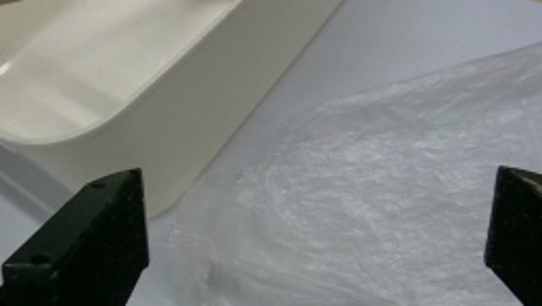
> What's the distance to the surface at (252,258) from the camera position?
22.7 centimeters
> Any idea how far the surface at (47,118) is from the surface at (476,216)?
25.8 centimeters
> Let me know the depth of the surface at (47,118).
29.0 centimeters
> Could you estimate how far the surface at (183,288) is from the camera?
22.3 centimeters
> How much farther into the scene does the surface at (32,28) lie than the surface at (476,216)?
10.4 centimeters
